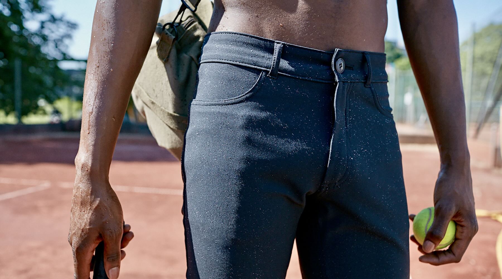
Prompt: What is the longest measurement of the belt loop at (275, 59)?
Response: 5.6 centimetres

Prompt: What's the actual width across the belt loop at (275, 59)?
Response: 1.3 centimetres

Prompt: Give me the range from the camera to the belt loop at (275, 59).
Response: 95.5 centimetres

